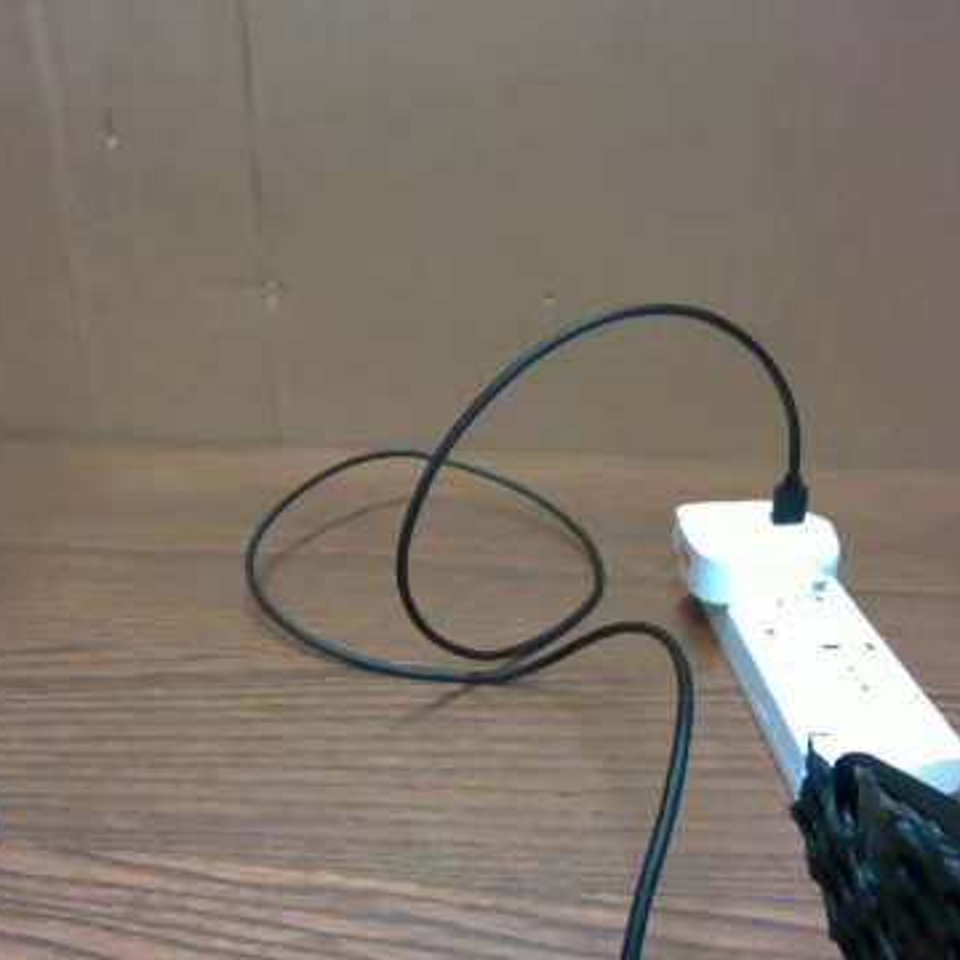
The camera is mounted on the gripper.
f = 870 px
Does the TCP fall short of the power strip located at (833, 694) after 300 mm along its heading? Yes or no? no
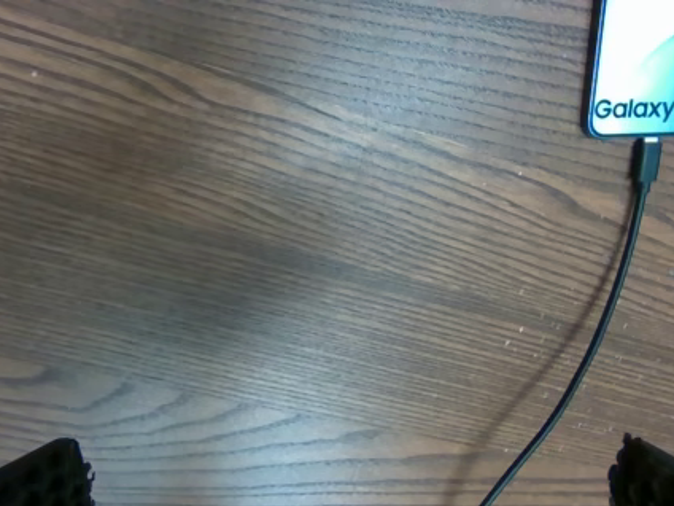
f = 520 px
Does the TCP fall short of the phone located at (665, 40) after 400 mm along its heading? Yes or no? no
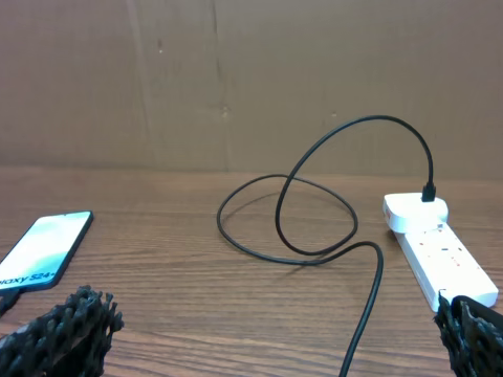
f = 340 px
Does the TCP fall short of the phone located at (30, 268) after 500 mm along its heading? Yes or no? no
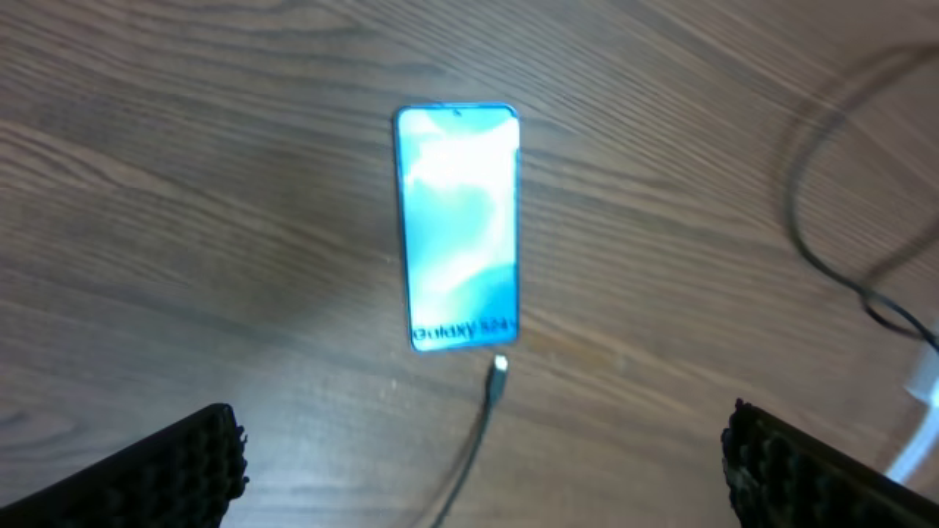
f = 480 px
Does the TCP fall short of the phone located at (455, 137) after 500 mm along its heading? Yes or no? no
